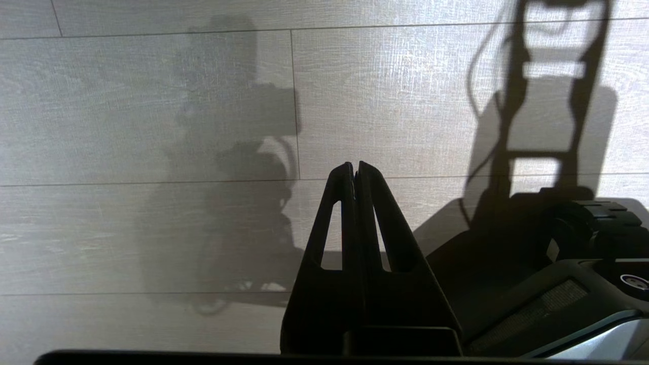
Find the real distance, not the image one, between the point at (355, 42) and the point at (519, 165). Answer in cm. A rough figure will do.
28
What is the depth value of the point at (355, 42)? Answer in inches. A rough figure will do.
16
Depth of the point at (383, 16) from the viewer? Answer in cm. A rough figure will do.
39
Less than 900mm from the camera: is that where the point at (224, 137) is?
Yes
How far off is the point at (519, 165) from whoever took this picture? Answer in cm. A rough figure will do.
45
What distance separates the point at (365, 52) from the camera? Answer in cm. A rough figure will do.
40
